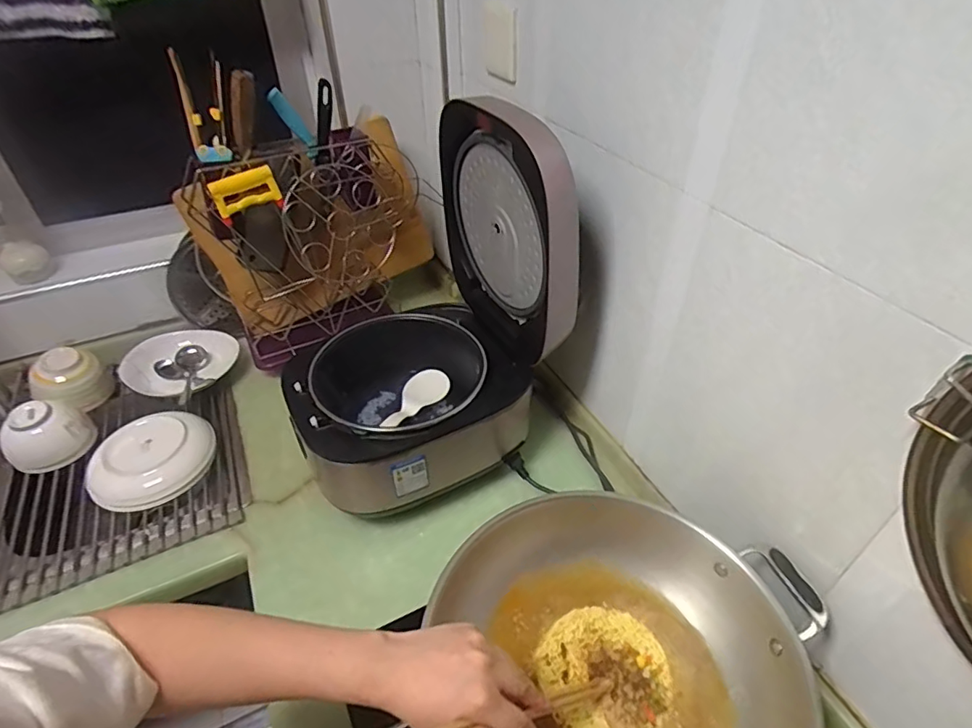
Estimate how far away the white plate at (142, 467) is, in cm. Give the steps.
Endpoints: (87, 493), (214, 430)
Physical size ≈ 21.9 cm
Size in pixels = √((214 − 87)² + (493 − 430)²) = 142 px
Focal length ≈ 540 px
Distance = focal length × physical size ÷ size in pixels = 540 × 21.9 ÷ 142 = 83.3 cm
